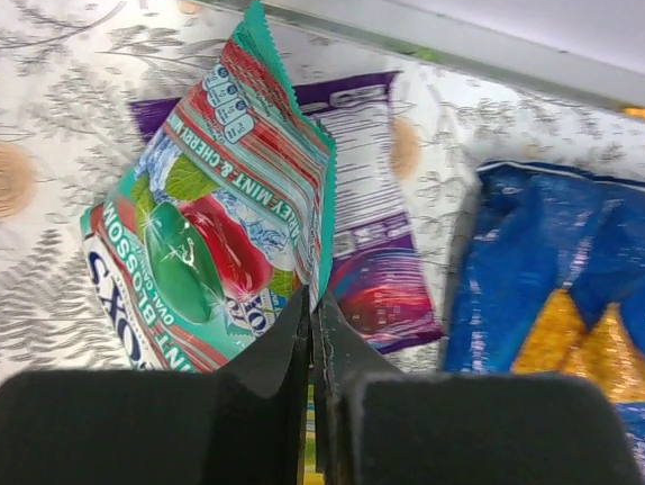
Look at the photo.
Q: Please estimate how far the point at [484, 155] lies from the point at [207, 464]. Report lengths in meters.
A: 0.281 meters
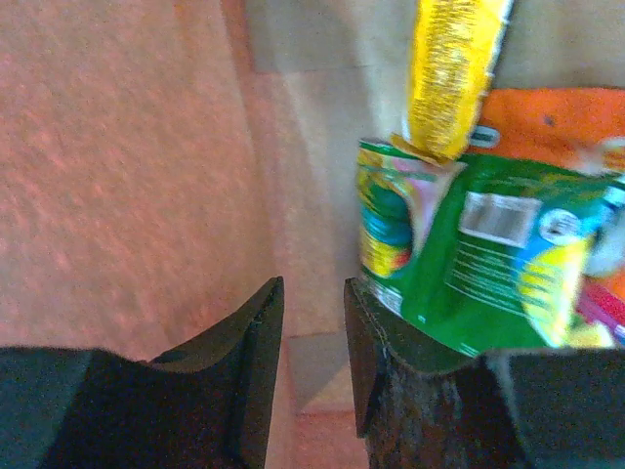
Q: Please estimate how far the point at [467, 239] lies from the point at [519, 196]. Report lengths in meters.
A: 0.031 meters
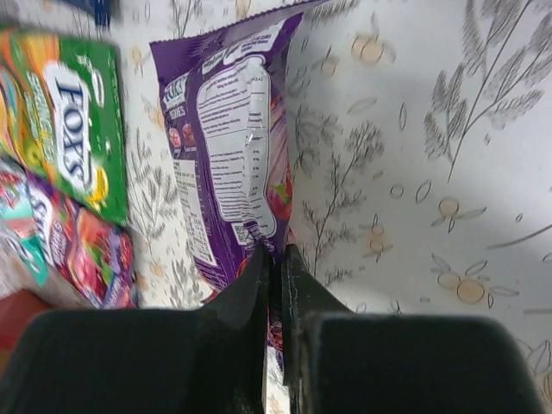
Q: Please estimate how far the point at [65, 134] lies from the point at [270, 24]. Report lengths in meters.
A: 0.208 meters
